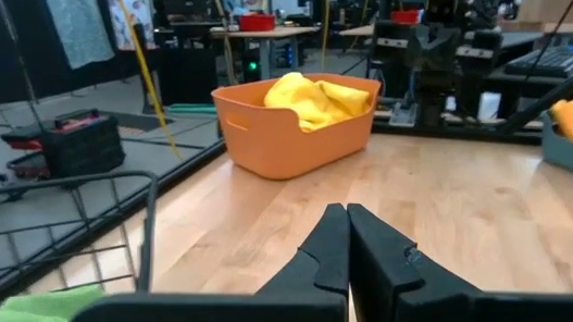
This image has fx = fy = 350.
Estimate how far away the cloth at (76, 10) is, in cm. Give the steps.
Actual size ≈ 67.5 cm
Edge pixels: (53, 19), (96, 4)
Size in pixels = √((96 - 53)² + (19 - 4)²) = 46 px
Depth = focal length × actual size / size in pixels = 350 × 67.5 / 46 = 513.6 cm
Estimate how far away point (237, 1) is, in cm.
502.3
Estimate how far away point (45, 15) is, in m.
4.75
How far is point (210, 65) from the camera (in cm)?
452.5
